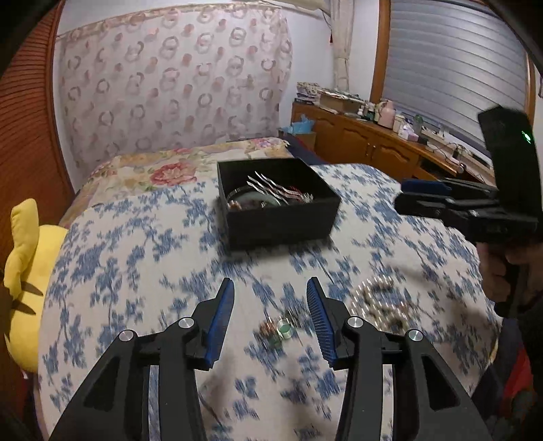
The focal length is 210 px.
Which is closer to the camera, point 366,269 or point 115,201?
point 366,269

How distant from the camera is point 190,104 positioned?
1.586 metres

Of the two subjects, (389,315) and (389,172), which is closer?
(389,315)

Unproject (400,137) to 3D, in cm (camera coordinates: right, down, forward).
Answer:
(91.5, -65.7, 116.2)

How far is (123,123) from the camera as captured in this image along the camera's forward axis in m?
1.356

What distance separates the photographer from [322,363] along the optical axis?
140 mm

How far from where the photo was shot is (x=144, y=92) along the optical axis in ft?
4.216

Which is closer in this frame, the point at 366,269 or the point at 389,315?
the point at 389,315

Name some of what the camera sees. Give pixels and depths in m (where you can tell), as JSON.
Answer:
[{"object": "blue-flowered bedspread", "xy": [135, 257], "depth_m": 0.206}, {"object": "black box", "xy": [276, 200]}, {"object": "yellow plush toy", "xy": [23, 271]}, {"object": "small green-and-copper trinkets", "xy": [280, 330], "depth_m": 0.163}]

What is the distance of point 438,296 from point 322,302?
0.213 meters

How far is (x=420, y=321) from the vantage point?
0.544 ft

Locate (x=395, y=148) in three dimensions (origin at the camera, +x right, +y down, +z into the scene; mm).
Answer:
(860, -568, 1173)

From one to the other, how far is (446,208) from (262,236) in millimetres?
179

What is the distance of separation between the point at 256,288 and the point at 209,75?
204.0 cm

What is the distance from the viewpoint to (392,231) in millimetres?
282

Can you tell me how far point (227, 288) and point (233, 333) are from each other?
74 millimetres

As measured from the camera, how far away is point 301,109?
1932mm

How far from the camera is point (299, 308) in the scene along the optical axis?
0.182 meters
